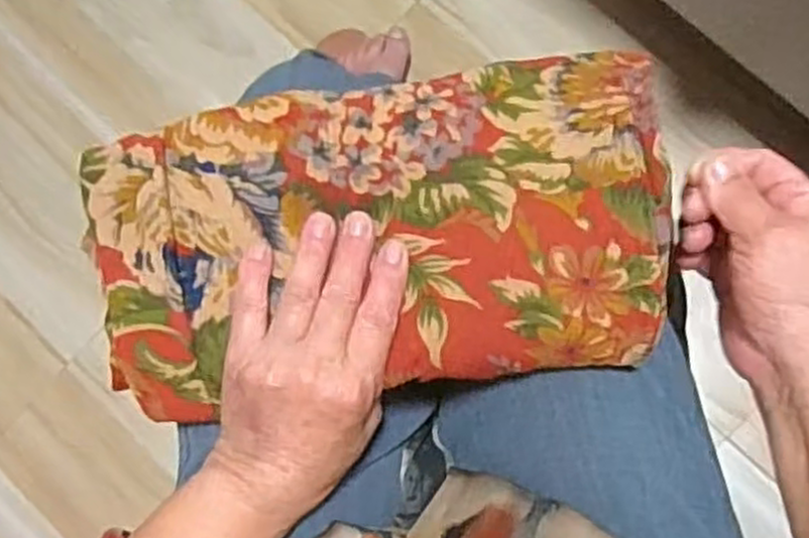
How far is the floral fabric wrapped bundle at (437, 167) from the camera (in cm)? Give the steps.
Edge pixels: (96, 271), (672, 196)
Actual span ≈ 29.6 cm
Span in pixels = √((672 − 96)² + (271 − 196)²) = 581 px
Focal length ≈ 790 px
Distance from the camera = focal length × actual span ÷ span in pixels = 790 × 29.6 ÷ 581 = 40.2 cm
